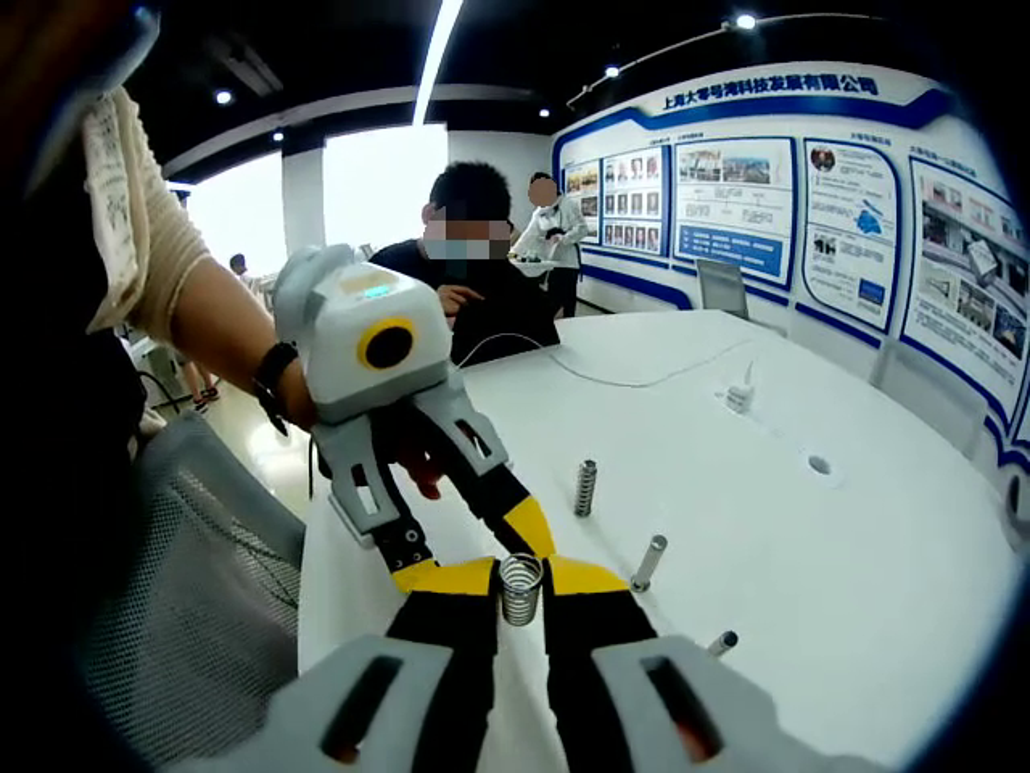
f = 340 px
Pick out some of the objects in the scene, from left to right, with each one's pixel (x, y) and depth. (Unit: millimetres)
- black wristwatch: [272, 366], 188 mm
- laptop: [515, 316], 624 mm
- metal bolt: [641, 580], 214 mm
- gray mesh chair: [723, 289], 1701 mm
- metal bolt: [728, 640], 125 mm
- white power adapter: [739, 396], 430 mm

